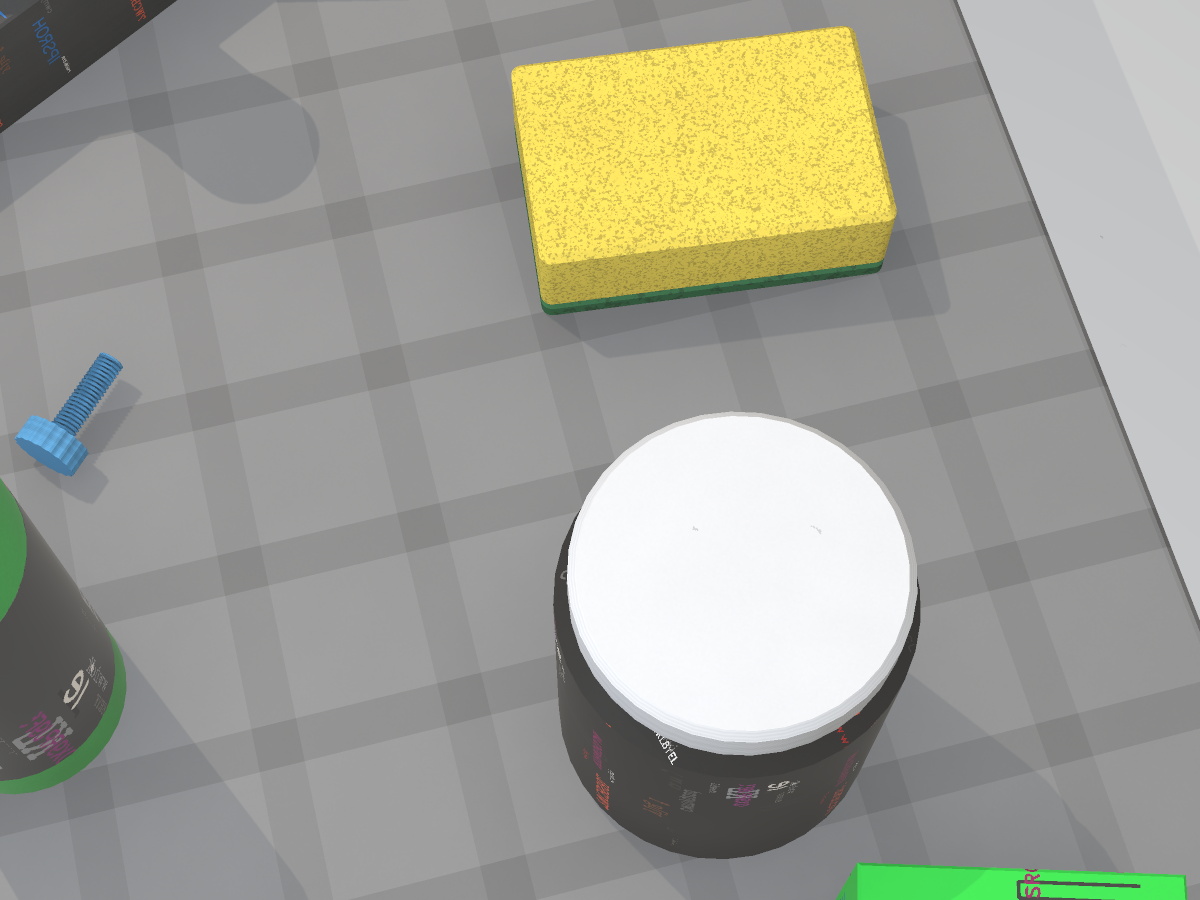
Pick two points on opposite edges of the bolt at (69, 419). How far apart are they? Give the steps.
Real size: about 3.6 cm
Edges: (40, 461), (113, 357)
Size in the image = sqrt((113 - 40)^2 + (461 - 357)^2) = 127 px
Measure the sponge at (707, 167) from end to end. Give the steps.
Real size: about 10.4 cm
Edges: (524, 191), (881, 145)
Size in the image = sqrt((881 - 524)^2 + (191 - 145)^2) = 360 px
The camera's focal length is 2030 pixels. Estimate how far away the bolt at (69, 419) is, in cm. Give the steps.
Distance = focal length * real size / size in the image = 2030 * 3.6 / 127 = 57.5 cm
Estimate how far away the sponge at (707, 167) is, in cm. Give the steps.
Distance = focal length * real size / size in the image = 2030 * 10.4 / 360 = 58.6 cm
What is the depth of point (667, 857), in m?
0.540
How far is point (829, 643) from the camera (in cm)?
44.5
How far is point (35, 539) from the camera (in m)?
0.471
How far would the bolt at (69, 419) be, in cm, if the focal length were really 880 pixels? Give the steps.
Distance = focal length * real size / size in the image = 880 * 3.6 / 127 = 24.9 cm
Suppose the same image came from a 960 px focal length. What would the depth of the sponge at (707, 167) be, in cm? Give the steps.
Distance = focal length * real size / size in the image = 960 * 10.4 / 360 = 27.7 cm
